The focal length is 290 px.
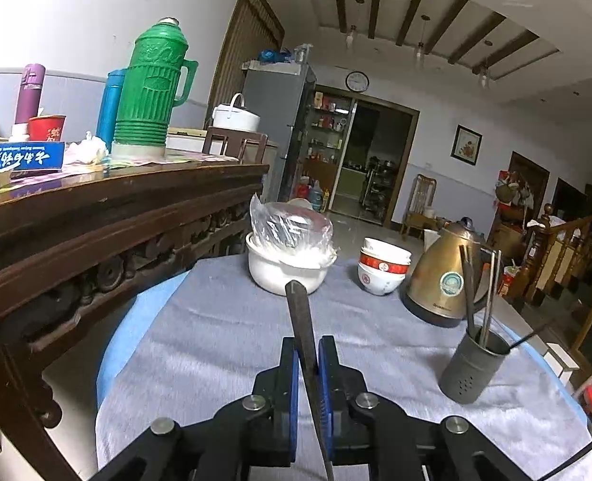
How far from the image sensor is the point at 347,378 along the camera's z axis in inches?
3.43

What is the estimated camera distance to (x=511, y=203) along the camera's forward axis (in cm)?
416.4

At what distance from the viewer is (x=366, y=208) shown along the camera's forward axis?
5.09 meters

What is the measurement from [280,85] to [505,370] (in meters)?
3.00

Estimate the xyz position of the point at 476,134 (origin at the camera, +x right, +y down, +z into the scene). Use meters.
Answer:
(2.994, -1.874, 4.019)

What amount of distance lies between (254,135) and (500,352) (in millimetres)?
1597

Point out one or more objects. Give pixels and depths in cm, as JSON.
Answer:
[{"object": "dark wooden sideboard", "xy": [66, 238], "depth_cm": 27.0}, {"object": "grey utensil holder", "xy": [471, 372], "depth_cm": 32.4}, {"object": "dark chopstick", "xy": [302, 315], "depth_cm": 12.1}, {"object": "green thermos", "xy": [152, 86], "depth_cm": 49.0}]

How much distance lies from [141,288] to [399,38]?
4.13 m

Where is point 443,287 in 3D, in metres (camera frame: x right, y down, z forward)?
(0.305, 0.093, 0.547)

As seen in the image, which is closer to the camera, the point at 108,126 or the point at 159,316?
the point at 159,316

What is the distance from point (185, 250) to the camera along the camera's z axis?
59.8 centimetres

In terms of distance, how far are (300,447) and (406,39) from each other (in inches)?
169.41

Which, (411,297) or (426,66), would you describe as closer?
(411,297)

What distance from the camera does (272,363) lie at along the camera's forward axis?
14.46 inches

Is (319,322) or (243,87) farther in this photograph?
(243,87)

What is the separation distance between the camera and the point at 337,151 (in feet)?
15.47

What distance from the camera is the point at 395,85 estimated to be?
4086mm

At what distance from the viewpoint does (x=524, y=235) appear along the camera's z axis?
375.1 centimetres
